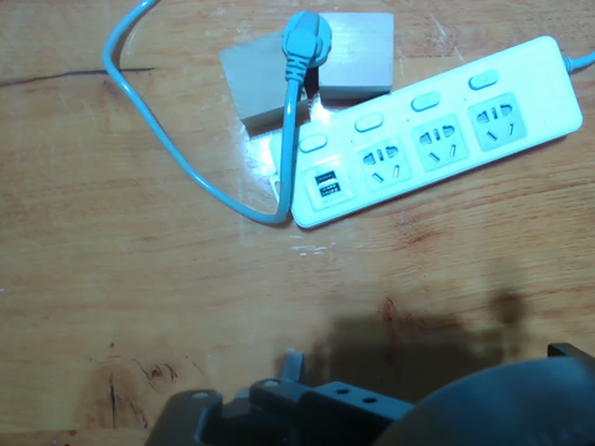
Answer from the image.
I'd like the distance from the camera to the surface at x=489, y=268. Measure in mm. Close to 419 mm.
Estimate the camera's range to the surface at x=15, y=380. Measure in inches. The surface at x=15, y=380 sits about 17.4 in away.
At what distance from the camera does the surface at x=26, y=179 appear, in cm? 43.7 cm or so.
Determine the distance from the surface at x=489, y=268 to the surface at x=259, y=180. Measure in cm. It comes to 18.6 cm.
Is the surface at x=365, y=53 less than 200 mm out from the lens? no
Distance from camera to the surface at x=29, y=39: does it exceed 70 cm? no
